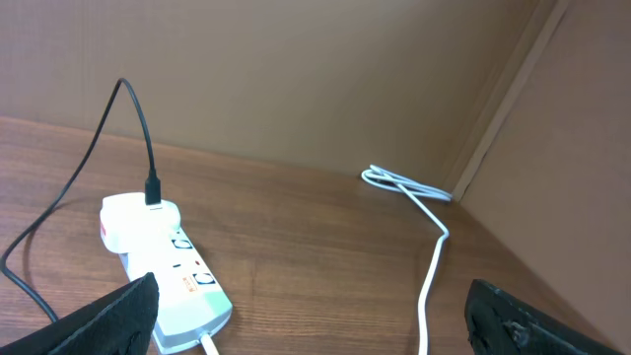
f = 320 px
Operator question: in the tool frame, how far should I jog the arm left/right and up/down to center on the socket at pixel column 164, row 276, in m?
0.136 m to the left and 0.132 m down
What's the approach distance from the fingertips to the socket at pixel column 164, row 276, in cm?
15.3 cm
